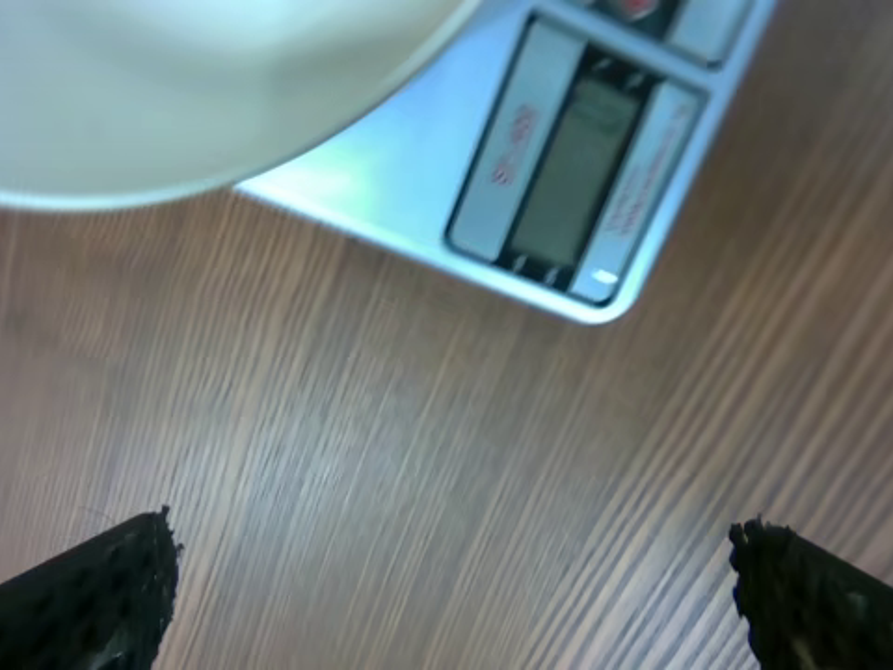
need width of the display
Answer in a sentence.
Measured across, the display comes to 19 mm.

The display, length end to end? Answer in a sentence.
The longest side of the display is approximately 51 mm.

If I'm looking through this camera, how far away is the display? Answer in a sentence.
The scene depth at the display is 175 mm.

